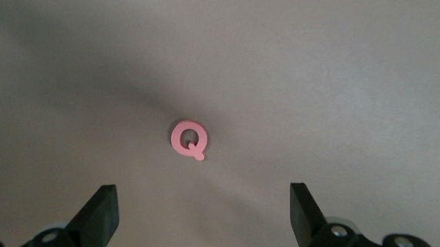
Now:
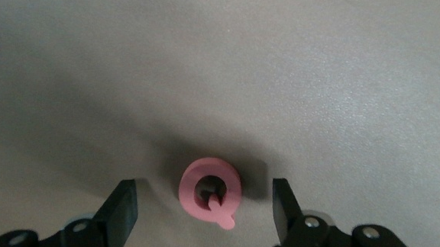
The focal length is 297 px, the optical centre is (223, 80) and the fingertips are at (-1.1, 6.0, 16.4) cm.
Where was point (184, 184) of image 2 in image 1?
[172, 133]
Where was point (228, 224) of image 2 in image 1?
[200, 157]
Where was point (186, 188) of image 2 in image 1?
[174, 136]
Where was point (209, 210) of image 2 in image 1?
[189, 149]
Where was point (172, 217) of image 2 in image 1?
[164, 151]
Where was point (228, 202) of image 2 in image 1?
[200, 144]
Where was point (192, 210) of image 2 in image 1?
[177, 149]
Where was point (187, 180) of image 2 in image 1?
[174, 131]
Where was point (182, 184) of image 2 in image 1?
[171, 133]
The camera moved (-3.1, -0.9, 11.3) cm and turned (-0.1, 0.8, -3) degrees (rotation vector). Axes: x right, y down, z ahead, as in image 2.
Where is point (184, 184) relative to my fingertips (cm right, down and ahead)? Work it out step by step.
Same point in image 1: (172, 133)
Lens distortion: small
Without the rotation = (172, 133) rotated by (0.1, -0.8, 3) degrees = (165, 130)
Disparity in y = 130 - 184 = -54 px
Pixels from centre = 130 - 80 = 50 px
Depth = (focal length * move down - pixels from centre * move ahead) / disparity = (297 * (-0.9) - 50 * 11.3) / (-54) = (-267.3 - 565) / (-54) = -832.3 / (-54) = 15.4 cm
Right of the camera = (x - centre x) * depth / focal length = (184 - 223) * 15.4 / 297 = -2.0 cm
Down from the camera = (y - centre y) * depth / focal length = (184 - 80) * 15.4 / 297 = 5.4 cm
Offset = (right, down, depth) - fingertips = (-2.0, 5.4, 15.4) - (-1.1, 6.0, 16.4) = (-0.9, -0.6, -1.0) cm
Would closing now pinch that exact spot? yes
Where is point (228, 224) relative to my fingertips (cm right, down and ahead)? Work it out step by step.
Same point in image 1: (200, 157)
Lens distortion: small
Without the rotation = (200, 157) rotated by (0.1, -0.8, 3) degrees = (192, 155)
Disparity in y = 155 - 224 = -69 px
Pixels from centre = 155 - 80 = 75 px
Depth = (focal length * move down - pixels from centre * move ahead) / disparity = (297 * (-0.9) - 75 * 11.3) / (-69) = (-267.3 - 847.5) / (-69) = -1114.8 / (-69) = 16.2 cm
Right of the camera = (x - centre x) * depth / focal length = (228 - 223) * 16.2 / 297 = 0.3 cm
Down from the camera = (y - centre y) * depth / focal length = (224 - 80) * 16.2 / 297 = 7.9 cm
Offset = (right, down, depth) - fingertips = (0.3, 7.9, 16.2) - (-1.1, 6.0, 16.4) = (1.4, 1.9, -0.2) cm
Would closing now pinch that exact spot? no
